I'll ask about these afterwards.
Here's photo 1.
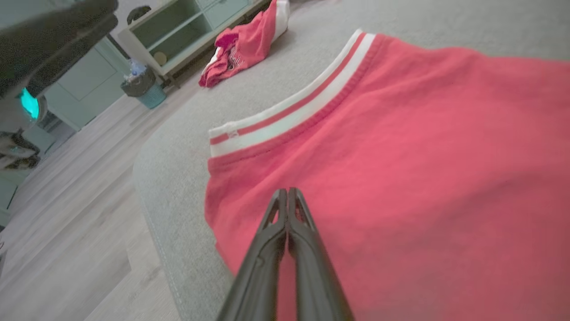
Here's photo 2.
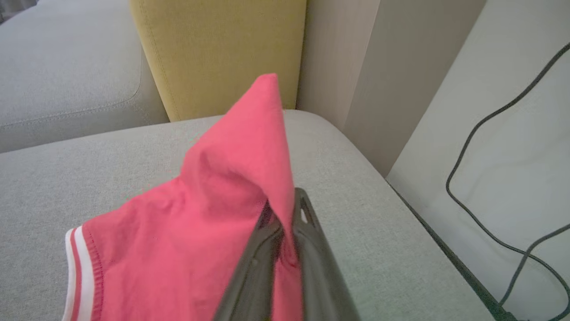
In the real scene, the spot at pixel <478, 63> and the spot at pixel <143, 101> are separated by 700 mm, point to point.
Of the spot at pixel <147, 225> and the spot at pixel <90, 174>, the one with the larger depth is the spot at pixel <90, 174>.
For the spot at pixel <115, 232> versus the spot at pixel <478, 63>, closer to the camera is the spot at pixel <115, 232>.
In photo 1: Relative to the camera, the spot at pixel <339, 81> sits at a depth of 132 mm.
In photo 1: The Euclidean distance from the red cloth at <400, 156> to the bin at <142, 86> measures 1942 mm.
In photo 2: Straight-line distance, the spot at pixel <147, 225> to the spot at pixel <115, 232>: 25 mm.
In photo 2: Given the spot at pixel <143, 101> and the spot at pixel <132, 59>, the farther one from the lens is the spot at pixel <132, 59>.
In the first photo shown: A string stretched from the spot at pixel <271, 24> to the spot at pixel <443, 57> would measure 244 mm.
